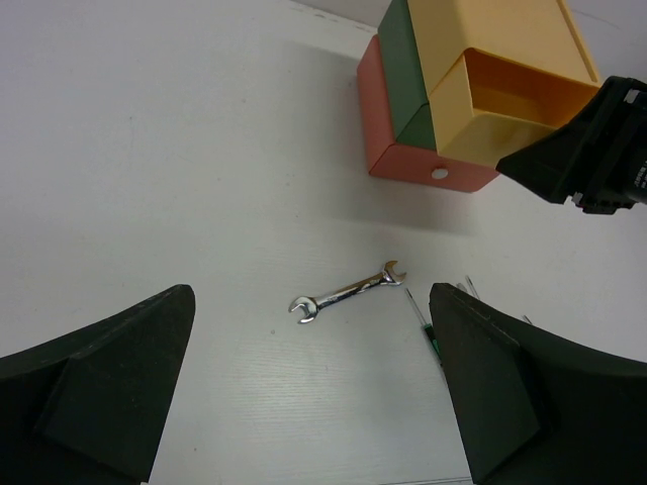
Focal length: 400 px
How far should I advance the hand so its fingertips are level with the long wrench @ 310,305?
14 centimeters

